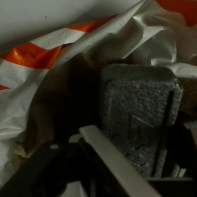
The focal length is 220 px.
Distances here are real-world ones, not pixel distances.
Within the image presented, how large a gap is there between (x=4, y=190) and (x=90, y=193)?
44 millimetres

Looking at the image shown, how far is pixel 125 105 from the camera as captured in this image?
5.32 inches

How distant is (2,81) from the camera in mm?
165

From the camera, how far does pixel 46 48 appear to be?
0.162m

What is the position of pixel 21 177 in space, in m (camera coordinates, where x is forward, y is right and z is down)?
(0.091, -0.031, 0.032)

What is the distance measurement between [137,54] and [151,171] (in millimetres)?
84

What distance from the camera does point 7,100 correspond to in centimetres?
16.9

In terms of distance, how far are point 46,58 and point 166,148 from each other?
0.344 ft

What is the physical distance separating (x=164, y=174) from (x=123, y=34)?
4.31 inches

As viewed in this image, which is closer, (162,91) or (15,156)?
(162,91)

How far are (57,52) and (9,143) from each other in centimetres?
8.9

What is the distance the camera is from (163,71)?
0.136m

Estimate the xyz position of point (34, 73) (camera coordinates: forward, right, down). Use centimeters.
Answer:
(16.4, -4.7, -1.9)

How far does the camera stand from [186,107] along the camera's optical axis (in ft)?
0.522

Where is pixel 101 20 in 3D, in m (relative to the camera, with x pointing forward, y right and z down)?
(0.171, 0.003, -0.060)

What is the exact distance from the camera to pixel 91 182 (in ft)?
0.362

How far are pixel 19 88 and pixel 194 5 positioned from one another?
0.449 ft

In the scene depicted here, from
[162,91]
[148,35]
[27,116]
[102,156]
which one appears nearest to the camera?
[102,156]

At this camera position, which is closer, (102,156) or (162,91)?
(102,156)

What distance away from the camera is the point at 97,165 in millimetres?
99

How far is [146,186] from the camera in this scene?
0.078 meters

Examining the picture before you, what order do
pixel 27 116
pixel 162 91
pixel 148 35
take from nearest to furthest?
pixel 162 91 → pixel 148 35 → pixel 27 116
